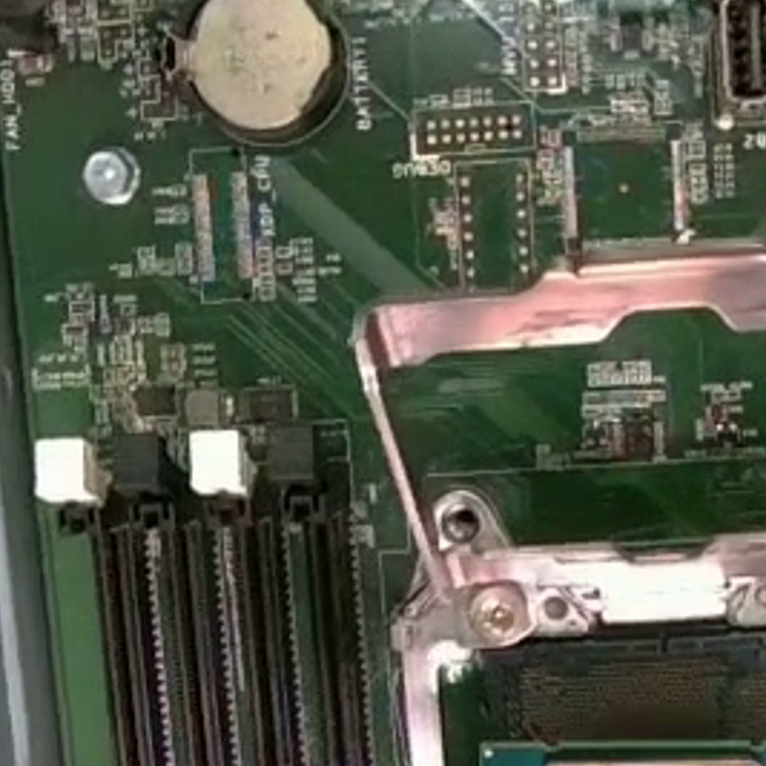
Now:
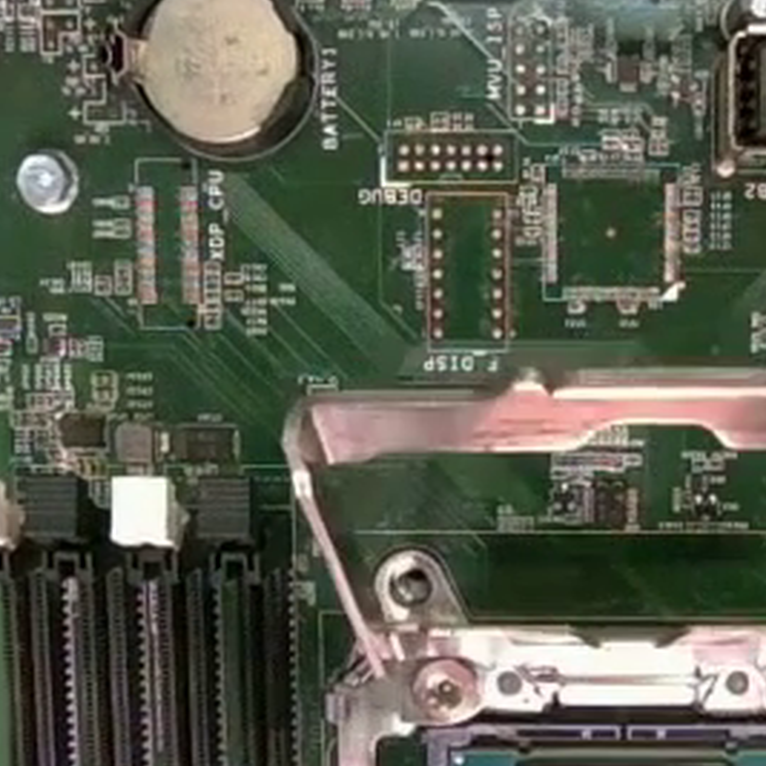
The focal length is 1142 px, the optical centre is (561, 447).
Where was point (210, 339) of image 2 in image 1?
[266, 309]
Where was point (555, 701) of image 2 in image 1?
[598, 620]
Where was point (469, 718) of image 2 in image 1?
[520, 640]
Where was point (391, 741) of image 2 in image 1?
[450, 666]
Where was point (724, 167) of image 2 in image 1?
[723, 121]
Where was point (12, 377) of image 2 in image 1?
[89, 355]
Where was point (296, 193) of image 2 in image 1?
[336, 171]
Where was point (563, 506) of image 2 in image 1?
[596, 441]
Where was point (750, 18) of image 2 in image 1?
out of view
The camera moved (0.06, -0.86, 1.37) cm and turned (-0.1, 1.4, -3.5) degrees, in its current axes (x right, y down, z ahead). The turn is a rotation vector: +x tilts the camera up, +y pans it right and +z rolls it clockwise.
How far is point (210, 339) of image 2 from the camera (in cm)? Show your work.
In image 1: (266, 309)
Lens distortion: small
Without the rotation = (266, 309) rotated by (0.1, -1.4, 3.5) degrees = (245, 287)
Parallax in y = 287 - 339 = -52 px
Pixels from centre = 287 - 447 = -160 px
Depth = (focal length · move down - pixels from centre · move ahead) / parallax = (1142 · (-0.86) - (-160) · 1.37) / (-52) = (-982.12 - (-219.2)) / (-52) = -762.92 / (-52) = 14.7 cm
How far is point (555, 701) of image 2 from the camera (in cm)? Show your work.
In image 1: (598, 620)
Lens distortion: small
Without the rotation = (598, 620) rotated by (0.1, -1.4, 3.5) degrees = (560, 619)
Parallax in y = 619 - 701 = -82 px
Pixels from centre = 619 - 447 = 172 px
Depth = (focal length · move down - pixels from centre · move ahead) / parallax = (1142 · (-0.86) - 172 · 1.37) / (-82) = (-982.12 - 235.64) / (-82) = -1217.76 / (-82) = 14.9 cm
